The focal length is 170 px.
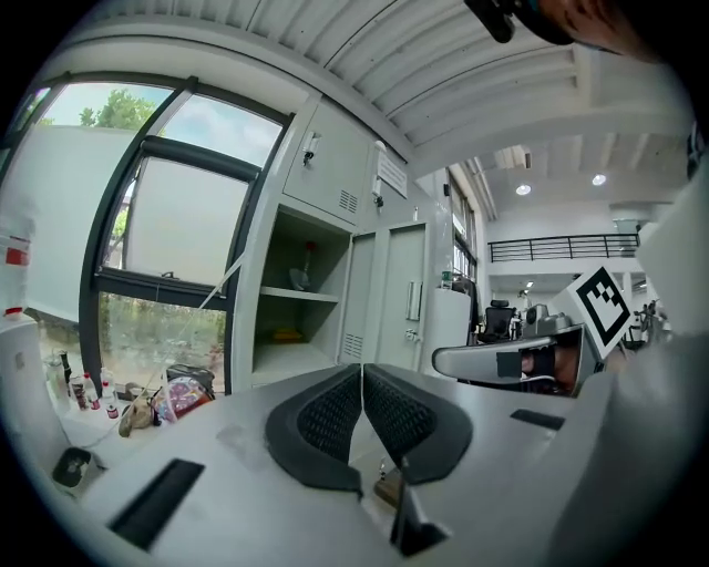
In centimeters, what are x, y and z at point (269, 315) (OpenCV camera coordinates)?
(-38.9, 14.5, 69.3)

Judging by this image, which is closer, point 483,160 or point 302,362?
point 302,362

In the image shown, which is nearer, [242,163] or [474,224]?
[242,163]

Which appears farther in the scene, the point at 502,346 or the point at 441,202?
the point at 441,202

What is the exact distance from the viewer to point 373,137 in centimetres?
133.1

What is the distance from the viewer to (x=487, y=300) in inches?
197.53

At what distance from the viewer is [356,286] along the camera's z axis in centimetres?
50.6

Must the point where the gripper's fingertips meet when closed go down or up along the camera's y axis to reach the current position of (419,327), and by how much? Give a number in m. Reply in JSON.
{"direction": "down", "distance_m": 0.045}

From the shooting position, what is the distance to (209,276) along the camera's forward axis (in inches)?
32.81

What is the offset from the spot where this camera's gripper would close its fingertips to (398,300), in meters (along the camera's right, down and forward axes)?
(0.094, -0.009, 0.293)

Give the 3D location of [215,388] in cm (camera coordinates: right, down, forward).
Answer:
(-95.1, 71.1, 81.3)

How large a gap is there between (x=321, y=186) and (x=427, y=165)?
176.4 cm

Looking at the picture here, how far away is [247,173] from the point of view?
876 millimetres

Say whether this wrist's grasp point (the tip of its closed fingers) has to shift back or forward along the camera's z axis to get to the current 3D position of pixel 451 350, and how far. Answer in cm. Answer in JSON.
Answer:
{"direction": "forward", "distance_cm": 2.6}

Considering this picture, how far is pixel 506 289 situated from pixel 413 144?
6.052 meters

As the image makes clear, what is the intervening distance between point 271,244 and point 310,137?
43.7 centimetres

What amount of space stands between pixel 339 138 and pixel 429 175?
86.54 inches

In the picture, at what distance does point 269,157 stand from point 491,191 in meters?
6.693

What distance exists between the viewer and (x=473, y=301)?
227.5cm

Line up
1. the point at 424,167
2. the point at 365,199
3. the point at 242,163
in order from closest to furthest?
1. the point at 365,199
2. the point at 242,163
3. the point at 424,167

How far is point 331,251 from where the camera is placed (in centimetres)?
64.1

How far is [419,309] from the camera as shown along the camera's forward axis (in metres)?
0.360

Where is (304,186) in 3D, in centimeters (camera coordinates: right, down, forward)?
(-14.8, -27.1, 42.1)

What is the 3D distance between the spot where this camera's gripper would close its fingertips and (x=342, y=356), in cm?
41.8

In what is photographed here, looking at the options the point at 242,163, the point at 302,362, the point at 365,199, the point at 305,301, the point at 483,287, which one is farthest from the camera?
the point at 483,287

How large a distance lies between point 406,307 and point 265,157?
1.395 meters

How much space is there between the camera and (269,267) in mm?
657
